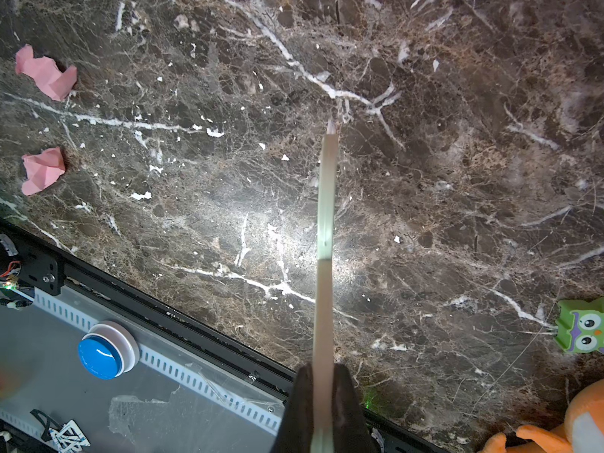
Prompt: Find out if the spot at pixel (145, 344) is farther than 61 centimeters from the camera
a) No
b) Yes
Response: a

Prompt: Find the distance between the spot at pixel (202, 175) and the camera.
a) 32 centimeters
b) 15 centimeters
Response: a

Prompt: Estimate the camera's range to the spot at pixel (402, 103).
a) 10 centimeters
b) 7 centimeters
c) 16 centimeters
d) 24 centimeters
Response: d

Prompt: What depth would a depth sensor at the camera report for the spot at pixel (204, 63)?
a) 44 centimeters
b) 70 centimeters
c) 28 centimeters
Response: c

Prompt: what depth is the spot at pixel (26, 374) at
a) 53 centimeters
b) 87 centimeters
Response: a

